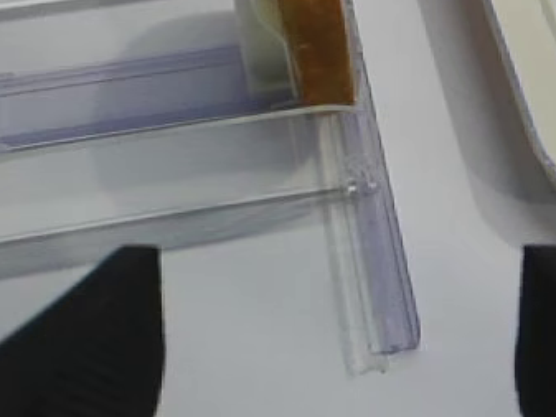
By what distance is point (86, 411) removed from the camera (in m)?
0.09

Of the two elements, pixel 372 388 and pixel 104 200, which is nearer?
pixel 372 388

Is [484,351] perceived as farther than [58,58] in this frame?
No

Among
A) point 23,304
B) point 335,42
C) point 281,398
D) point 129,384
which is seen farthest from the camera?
point 23,304

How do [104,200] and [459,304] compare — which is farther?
[104,200]

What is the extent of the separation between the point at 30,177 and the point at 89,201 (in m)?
0.03

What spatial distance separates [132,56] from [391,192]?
0.424ft

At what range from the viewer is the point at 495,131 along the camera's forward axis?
315 millimetres

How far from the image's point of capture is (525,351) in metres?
0.12

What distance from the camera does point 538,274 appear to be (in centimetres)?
10.6

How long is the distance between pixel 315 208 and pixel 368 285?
0.04 m

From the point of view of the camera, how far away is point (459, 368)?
275 millimetres

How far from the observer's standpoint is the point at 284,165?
1.044ft

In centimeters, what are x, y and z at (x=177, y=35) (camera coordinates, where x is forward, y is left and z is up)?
(35.4, 4.4, 7.6)

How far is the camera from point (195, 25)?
0.36 meters

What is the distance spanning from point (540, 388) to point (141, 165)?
0.778 feet

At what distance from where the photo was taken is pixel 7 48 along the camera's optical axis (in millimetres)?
360

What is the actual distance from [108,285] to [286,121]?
229 mm

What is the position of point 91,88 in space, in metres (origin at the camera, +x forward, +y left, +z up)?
(0.345, 0.079, 0.051)

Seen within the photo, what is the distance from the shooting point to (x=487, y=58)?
1.088 ft

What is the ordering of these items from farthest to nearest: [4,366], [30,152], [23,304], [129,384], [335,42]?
1. [30,152]
2. [23,304]
3. [335,42]
4. [129,384]
5. [4,366]

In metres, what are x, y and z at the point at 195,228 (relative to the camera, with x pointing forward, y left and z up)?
(0.310, 0.031, -0.007)

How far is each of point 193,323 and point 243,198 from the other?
0.166 feet
